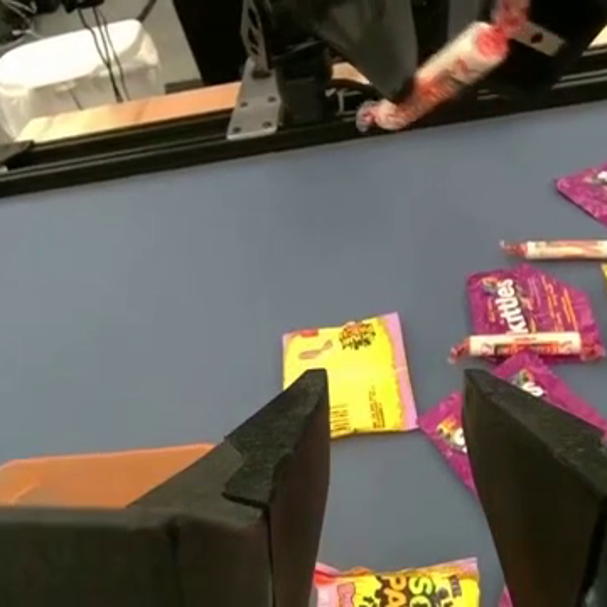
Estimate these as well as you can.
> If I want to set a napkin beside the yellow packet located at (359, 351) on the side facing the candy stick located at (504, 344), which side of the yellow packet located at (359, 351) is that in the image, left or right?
right
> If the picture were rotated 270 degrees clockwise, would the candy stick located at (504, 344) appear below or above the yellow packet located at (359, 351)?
above
